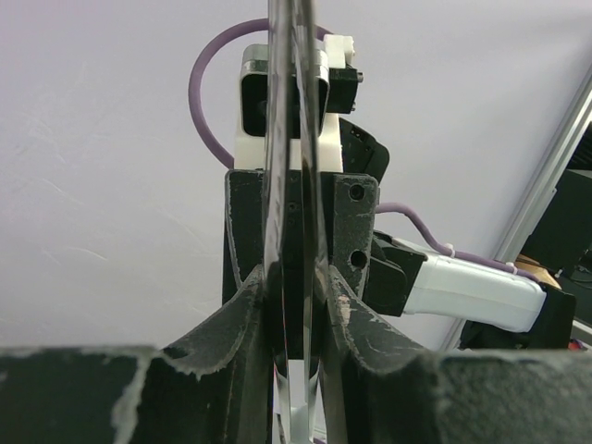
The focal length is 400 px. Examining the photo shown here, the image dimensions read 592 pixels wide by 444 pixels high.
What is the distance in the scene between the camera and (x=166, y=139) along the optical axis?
632 mm

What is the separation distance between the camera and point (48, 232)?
630mm

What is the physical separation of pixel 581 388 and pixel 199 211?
2.144 feet

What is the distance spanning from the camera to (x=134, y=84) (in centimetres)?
61.2

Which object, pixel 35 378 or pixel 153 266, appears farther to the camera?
pixel 153 266

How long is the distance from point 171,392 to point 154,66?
0.662 m

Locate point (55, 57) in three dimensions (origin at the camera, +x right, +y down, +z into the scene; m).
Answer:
(-0.354, -0.242, 0.590)

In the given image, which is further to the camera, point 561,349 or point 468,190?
point 468,190

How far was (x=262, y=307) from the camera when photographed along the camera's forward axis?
10.5 centimetres

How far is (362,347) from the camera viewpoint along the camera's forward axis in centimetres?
7.6

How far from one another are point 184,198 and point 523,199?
2.026 feet

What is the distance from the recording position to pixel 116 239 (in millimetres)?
647

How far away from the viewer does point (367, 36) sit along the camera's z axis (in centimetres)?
65.1

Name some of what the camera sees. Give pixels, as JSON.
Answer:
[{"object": "metal tweezers", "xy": [290, 185]}]

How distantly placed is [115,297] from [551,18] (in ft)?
2.933

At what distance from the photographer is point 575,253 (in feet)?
2.778

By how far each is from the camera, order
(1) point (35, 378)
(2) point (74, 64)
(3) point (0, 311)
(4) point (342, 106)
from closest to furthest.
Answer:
1. (1) point (35, 378)
2. (4) point (342, 106)
3. (2) point (74, 64)
4. (3) point (0, 311)

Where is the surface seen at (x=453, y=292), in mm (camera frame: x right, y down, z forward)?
(142, 64, 357)
